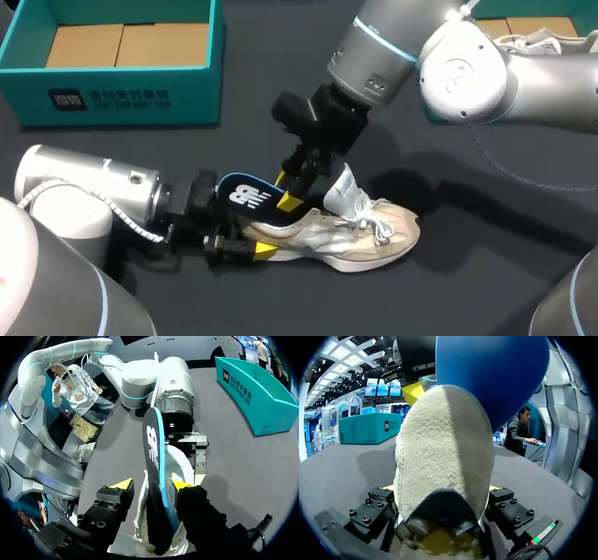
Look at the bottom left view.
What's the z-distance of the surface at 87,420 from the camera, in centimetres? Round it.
Its depth is about 109 cm.

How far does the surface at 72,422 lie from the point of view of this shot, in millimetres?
Estimated at 1362 mm.

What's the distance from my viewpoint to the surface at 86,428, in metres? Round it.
Approximately 1.44 m.

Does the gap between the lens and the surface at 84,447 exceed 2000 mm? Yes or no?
no

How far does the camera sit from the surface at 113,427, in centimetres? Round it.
The surface at 113,427 sits about 42 cm away.

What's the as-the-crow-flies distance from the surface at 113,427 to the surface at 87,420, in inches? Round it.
roughly 39 in

